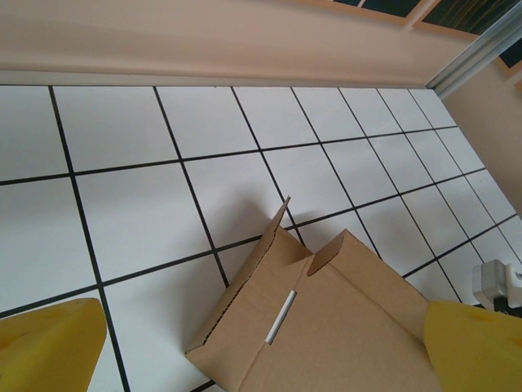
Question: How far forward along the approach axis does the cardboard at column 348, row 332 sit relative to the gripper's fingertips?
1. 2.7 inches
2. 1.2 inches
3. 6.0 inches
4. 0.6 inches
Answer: 3

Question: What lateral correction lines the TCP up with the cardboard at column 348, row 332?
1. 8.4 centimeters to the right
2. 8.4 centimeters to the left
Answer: 1

